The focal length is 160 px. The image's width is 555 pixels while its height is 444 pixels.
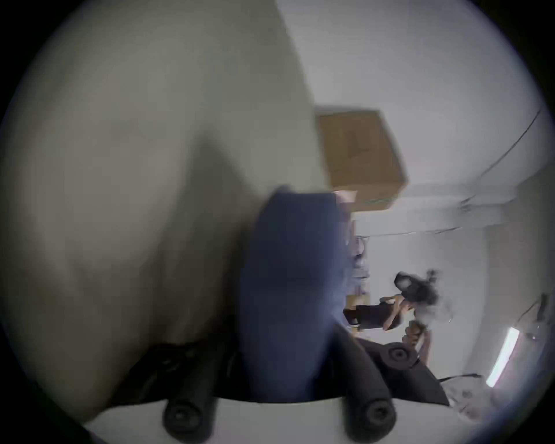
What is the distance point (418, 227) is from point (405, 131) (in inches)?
96.73

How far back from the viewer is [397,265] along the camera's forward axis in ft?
8.447

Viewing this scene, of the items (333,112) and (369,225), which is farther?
(369,225)

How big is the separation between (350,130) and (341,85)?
1.066ft

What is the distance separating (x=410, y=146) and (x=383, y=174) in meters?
0.804

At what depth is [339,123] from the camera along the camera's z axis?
39.11 inches

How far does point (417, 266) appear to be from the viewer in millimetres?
2413

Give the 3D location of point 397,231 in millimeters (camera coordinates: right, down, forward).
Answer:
(2280, 170, 2606)

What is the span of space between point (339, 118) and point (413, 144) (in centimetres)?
79.7

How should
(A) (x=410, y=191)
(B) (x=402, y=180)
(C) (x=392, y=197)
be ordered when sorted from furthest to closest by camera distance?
(A) (x=410, y=191), (C) (x=392, y=197), (B) (x=402, y=180)

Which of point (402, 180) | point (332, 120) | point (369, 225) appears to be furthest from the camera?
point (369, 225)

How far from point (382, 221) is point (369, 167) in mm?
2373

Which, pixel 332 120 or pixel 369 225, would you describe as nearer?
pixel 332 120

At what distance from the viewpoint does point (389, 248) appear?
2703mm

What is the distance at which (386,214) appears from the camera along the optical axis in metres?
2.716

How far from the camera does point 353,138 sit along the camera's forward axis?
932 mm

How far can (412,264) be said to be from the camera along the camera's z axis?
2467mm

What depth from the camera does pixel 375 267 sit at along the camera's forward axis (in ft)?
8.910

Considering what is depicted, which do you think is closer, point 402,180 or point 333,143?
point 402,180

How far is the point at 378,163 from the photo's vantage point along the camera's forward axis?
2.765ft

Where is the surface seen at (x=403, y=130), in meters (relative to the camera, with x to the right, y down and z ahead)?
(1.040, -0.766, 0.957)

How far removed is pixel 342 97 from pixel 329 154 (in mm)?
419

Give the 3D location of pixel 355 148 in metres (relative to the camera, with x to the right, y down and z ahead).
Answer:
(0.499, -0.475, 0.911)
